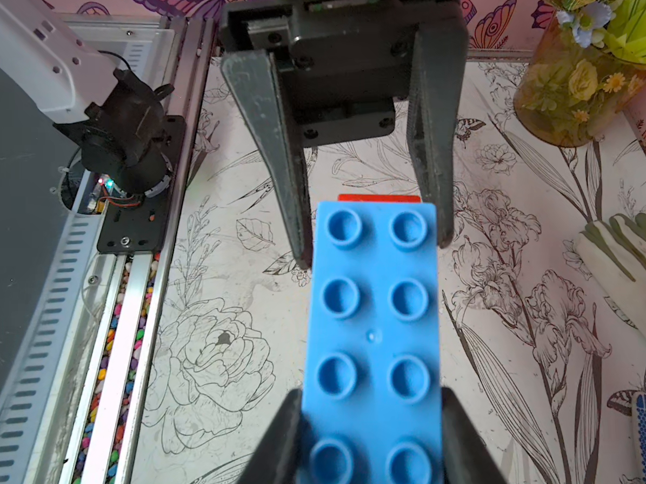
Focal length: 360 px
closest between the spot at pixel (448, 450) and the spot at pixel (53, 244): the spot at pixel (448, 450)
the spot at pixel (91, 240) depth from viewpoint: 48 centimetres
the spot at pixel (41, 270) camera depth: 47 centimetres
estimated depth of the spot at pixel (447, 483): 8 centimetres
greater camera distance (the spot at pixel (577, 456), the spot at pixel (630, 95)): the spot at pixel (630, 95)
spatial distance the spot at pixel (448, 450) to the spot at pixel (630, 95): 59 centimetres
